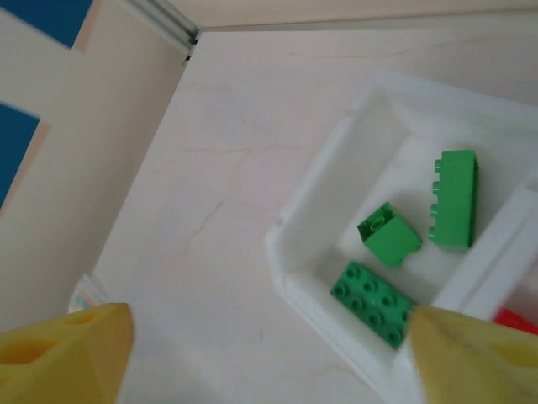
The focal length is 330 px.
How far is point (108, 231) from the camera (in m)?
0.594
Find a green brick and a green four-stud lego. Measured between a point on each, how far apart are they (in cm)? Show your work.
Green brick: pixel (383, 309), depth ≈ 22.8 cm
Green four-stud lego: pixel (456, 187), depth ≈ 21.2 cm
Difference in the image plane ≈ 9.4 cm
Depth difference = 22.8 − 21.2 = 1.6 cm
Straight-line distance = √(difference in the image plane² + depth difference²) = √(9.4² + 1.6²) = 9.5 cm
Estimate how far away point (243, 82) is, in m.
0.422
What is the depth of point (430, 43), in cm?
28.2
